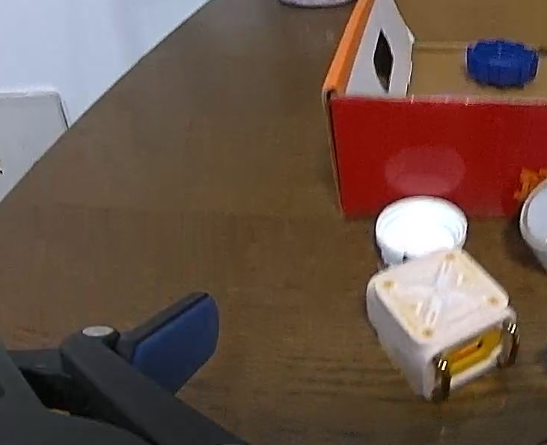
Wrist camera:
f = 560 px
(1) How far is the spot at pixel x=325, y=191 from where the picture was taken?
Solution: Approximately 12.0 in
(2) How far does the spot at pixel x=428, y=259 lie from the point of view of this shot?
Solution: Approximately 8.0 in
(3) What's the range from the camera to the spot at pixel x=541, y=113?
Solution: Approximately 8.4 in
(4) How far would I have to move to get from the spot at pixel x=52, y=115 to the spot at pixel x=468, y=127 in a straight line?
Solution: Approximately 33.4 in
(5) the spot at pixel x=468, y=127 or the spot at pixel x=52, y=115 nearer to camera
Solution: The spot at pixel x=468, y=127
